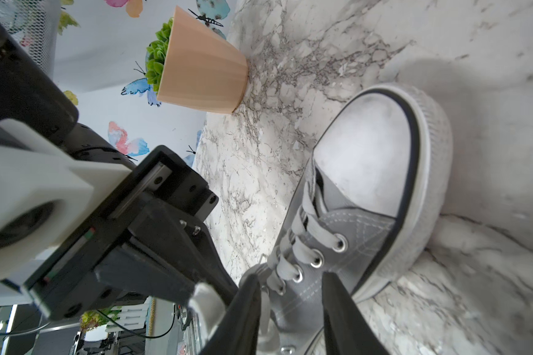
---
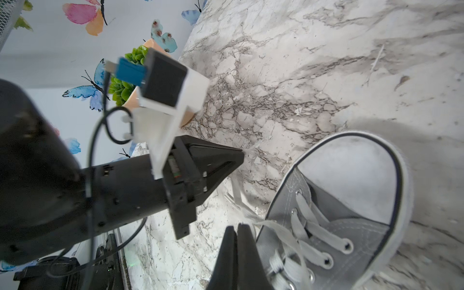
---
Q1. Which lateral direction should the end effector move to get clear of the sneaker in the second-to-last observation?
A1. Left.

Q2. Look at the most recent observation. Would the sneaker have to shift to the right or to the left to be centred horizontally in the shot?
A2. Left.

